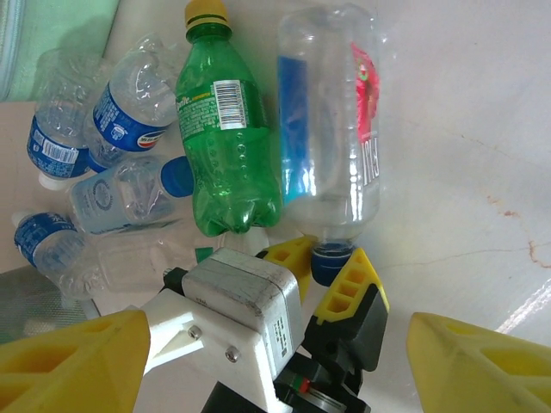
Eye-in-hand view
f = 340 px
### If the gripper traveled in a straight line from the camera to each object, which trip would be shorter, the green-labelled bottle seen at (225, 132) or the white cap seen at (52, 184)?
the green-labelled bottle

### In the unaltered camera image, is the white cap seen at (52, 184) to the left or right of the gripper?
left

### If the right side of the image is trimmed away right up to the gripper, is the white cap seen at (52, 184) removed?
no

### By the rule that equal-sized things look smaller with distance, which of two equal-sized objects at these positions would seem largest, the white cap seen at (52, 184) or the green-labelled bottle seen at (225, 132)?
the green-labelled bottle

